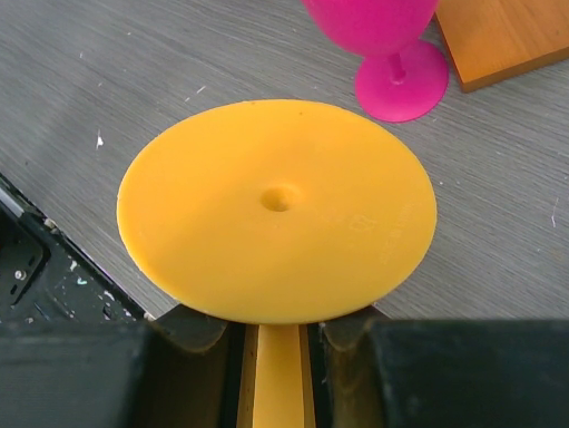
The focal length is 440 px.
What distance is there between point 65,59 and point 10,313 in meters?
0.293

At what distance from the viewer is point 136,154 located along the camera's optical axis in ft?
1.446

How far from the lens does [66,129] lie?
0.486m

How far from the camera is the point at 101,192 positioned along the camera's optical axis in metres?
0.448

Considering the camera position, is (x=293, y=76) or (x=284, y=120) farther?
(x=293, y=76)

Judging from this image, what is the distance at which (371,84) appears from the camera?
359mm

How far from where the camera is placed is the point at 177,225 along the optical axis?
0.317ft

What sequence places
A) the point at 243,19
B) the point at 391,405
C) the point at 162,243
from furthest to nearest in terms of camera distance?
the point at 243,19
the point at 162,243
the point at 391,405

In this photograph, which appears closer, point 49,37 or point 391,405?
point 391,405

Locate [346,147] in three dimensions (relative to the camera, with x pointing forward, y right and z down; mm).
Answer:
(117, 17, -18)

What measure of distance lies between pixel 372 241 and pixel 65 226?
1.434 feet

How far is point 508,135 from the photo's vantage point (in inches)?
12.45

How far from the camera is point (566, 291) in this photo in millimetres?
285

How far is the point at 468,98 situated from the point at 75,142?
1.309 feet

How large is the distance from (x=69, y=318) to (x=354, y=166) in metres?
0.406

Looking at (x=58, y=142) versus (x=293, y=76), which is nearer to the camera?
(x=293, y=76)

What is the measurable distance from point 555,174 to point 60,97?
0.502m

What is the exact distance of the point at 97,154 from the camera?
0.460 m

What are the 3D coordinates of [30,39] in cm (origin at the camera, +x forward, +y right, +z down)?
(54.4, -32.3, -22.1)

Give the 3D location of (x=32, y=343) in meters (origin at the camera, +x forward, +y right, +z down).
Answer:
(0.034, -0.019, 0.010)

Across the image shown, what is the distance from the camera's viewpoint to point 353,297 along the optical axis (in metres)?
0.087

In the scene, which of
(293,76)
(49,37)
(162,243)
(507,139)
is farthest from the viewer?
(49,37)

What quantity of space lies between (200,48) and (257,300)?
406 millimetres
